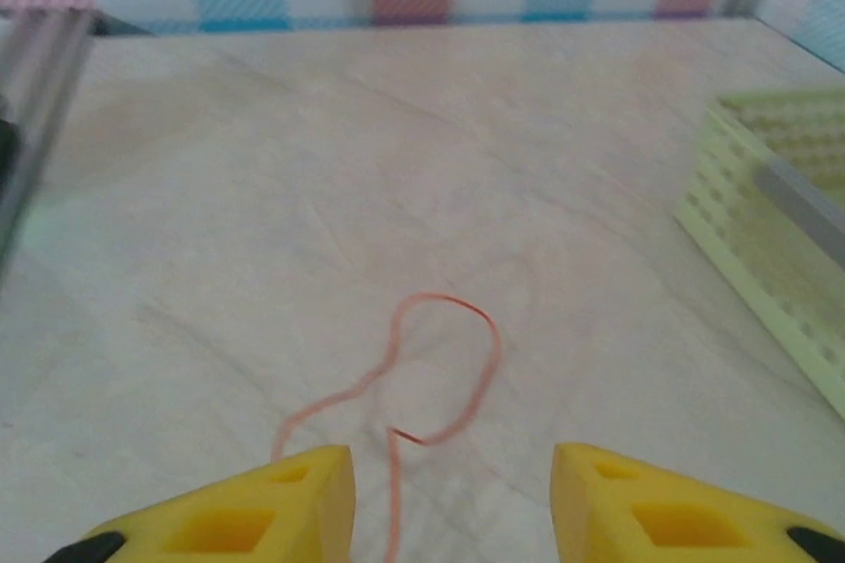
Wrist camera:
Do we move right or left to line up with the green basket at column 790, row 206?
right

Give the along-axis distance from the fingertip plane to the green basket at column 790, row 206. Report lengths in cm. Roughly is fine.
17

